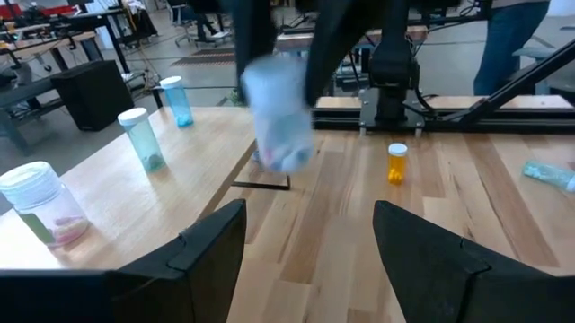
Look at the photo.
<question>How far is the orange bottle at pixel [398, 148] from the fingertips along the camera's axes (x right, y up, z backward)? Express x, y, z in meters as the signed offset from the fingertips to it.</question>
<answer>[0.154, 0.042, -0.329]</answer>
